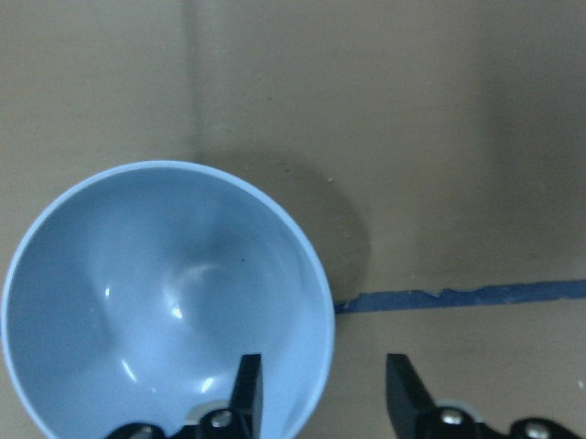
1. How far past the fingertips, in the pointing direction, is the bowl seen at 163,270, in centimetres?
approximately 5.8 centimetres
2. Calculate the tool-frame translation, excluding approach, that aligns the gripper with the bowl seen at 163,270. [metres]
0.079 metres left; 0.027 metres up
